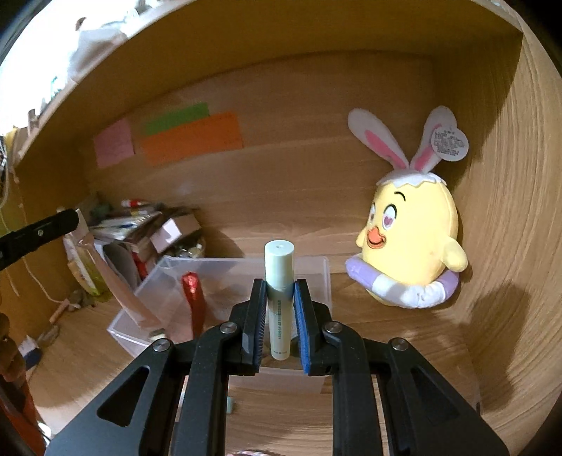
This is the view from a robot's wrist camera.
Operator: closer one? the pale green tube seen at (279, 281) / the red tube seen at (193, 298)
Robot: pale green tube
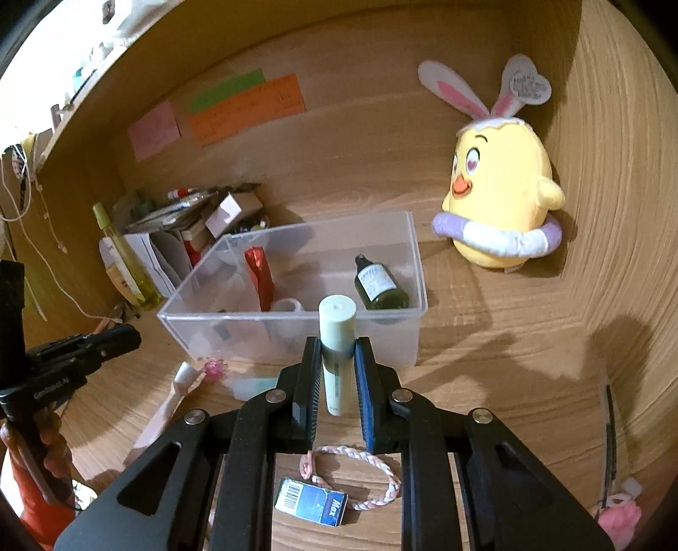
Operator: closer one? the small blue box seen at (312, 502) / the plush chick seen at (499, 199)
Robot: small blue box
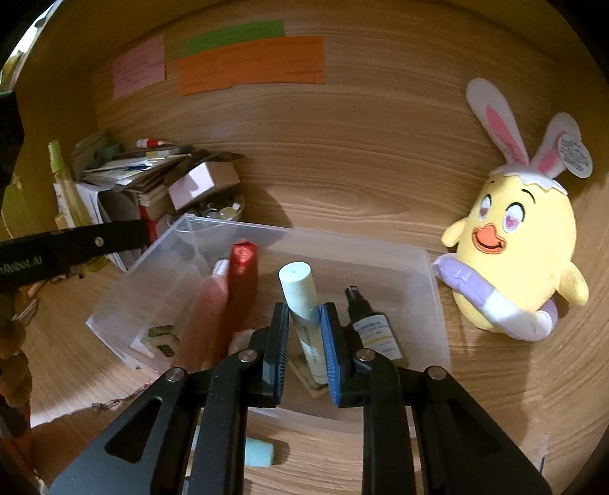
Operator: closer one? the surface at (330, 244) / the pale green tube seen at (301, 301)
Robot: pale green tube seen at (301, 301)
